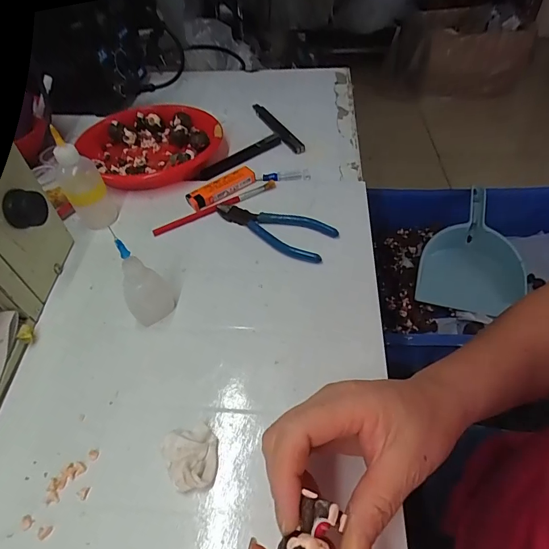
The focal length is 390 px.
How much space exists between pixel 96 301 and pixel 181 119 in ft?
0.88

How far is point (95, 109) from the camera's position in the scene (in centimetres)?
57.4

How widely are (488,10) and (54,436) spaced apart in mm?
1476

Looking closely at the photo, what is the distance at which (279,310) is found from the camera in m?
0.34

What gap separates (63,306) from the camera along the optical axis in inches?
14.15

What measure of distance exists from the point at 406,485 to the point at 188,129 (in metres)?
0.45

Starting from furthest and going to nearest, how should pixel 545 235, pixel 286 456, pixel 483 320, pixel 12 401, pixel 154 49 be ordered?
pixel 545 235 → pixel 483 320 → pixel 154 49 → pixel 12 401 → pixel 286 456

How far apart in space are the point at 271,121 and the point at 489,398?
415 mm

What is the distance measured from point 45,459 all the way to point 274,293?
0.685 ft

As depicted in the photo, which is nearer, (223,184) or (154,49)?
(223,184)

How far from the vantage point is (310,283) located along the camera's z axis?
357mm

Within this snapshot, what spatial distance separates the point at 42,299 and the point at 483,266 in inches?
30.54

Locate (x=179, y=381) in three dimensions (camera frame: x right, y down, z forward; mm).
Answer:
(-73, 82, 305)

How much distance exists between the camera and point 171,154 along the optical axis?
1.557ft

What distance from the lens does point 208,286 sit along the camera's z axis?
364mm

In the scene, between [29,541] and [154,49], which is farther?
[154,49]

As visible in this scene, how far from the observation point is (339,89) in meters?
0.56

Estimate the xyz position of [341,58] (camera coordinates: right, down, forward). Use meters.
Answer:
(0.258, -0.837, 1.527)

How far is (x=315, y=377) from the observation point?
0.30 metres

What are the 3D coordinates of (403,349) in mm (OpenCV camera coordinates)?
(209, 121, 637)

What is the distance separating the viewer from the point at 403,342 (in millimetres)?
635

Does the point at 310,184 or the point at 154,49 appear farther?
the point at 154,49

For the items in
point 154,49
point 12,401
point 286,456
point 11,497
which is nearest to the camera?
point 286,456
